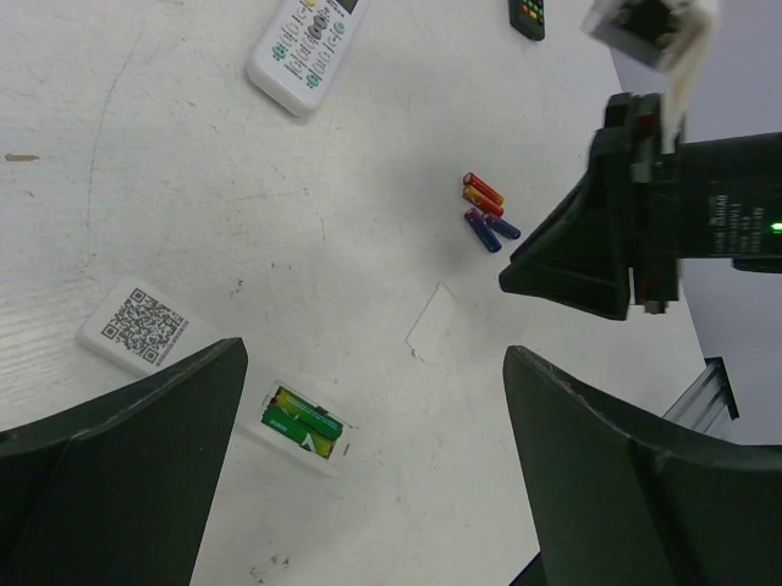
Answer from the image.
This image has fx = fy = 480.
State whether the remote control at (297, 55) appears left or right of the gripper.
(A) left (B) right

A

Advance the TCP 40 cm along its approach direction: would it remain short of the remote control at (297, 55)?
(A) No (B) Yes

A

